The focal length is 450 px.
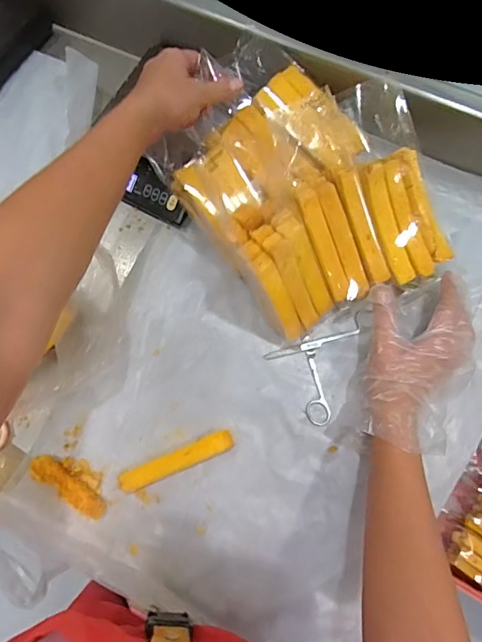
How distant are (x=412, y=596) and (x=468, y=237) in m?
0.389

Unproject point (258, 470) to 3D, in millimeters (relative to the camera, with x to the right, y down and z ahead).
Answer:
(18, 160, 482)

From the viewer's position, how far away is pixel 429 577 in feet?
1.126

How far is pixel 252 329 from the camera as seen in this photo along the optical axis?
519 millimetres

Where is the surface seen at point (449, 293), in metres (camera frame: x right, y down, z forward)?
(0.209, -0.027, 0.454)

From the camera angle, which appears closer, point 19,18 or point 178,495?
point 178,495

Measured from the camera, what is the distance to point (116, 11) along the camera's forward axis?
694mm

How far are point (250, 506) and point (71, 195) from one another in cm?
34.8

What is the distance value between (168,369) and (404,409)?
0.832ft

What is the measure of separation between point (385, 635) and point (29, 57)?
79.6 centimetres

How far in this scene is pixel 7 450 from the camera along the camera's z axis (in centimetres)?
50.0

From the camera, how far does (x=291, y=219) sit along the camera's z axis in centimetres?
41.3

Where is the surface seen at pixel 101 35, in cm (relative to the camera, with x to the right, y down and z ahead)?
(-21.8, -44.5, 70.5)

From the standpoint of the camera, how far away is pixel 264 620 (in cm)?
42.9

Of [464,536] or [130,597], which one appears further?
[464,536]

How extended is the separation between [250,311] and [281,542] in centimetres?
24.6

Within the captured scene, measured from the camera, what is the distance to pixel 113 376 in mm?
514

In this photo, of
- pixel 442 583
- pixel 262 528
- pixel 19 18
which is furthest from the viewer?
pixel 19 18

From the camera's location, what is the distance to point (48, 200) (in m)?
0.301

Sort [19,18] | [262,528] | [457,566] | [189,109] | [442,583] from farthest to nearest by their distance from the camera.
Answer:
[457,566], [19,18], [262,528], [189,109], [442,583]

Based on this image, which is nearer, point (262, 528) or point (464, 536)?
point (262, 528)

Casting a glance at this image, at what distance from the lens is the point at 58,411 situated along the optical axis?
0.509 m

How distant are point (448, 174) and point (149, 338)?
0.407 metres
